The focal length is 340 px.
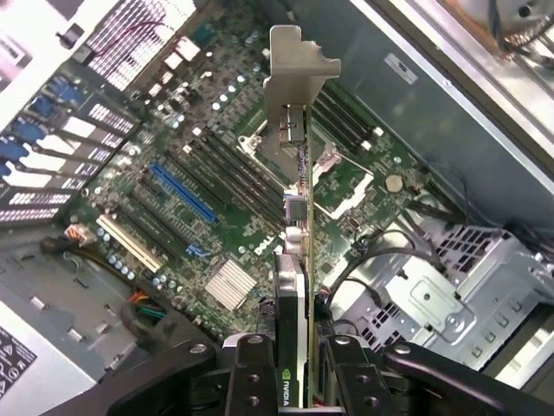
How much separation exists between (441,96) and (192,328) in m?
0.313

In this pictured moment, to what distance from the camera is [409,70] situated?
26.8 cm

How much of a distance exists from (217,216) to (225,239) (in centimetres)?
2.8

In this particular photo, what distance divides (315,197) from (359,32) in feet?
0.573

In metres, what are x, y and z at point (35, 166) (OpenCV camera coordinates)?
(-0.202, -0.038, 0.283)

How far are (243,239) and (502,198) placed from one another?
0.863 ft

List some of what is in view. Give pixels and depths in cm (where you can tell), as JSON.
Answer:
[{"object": "green motherboard", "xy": [217, 165], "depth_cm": 38.0}, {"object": "metal bracket", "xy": [294, 78]}]

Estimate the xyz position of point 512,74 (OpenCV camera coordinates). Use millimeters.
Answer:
(290, -169, 413)

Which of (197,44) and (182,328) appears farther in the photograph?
(197,44)

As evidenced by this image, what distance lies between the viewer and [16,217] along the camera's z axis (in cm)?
31.1

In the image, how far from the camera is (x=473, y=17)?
0.400 metres

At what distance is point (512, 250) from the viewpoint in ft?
1.037

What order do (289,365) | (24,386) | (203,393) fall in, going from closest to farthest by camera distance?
(203,393)
(289,365)
(24,386)

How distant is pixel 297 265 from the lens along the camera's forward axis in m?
0.148

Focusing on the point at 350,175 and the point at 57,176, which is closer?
the point at 57,176

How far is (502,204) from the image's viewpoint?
1.085ft

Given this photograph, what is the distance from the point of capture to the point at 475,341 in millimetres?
316

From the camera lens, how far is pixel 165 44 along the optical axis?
0.342 m
